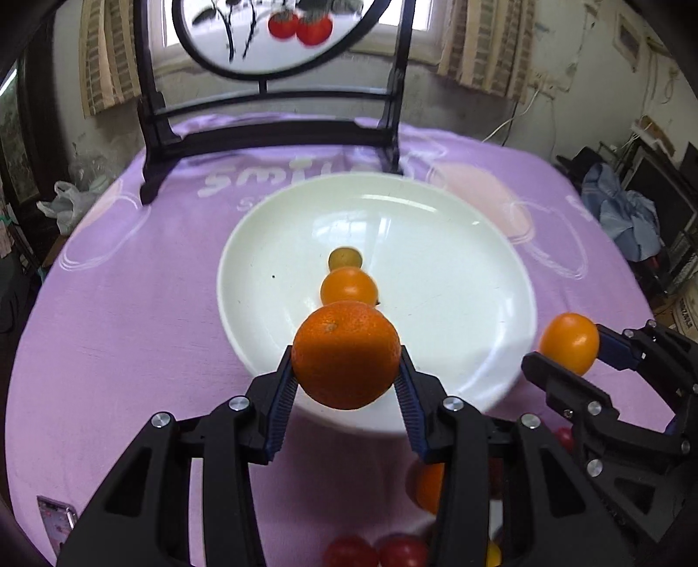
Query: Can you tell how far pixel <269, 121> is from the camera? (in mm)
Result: 305
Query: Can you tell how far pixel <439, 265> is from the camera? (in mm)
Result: 235
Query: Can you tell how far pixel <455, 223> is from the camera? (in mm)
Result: 258
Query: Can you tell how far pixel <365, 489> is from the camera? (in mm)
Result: 130
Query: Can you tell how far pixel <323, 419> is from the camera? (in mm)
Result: 126
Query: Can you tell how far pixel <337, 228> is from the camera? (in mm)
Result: 253
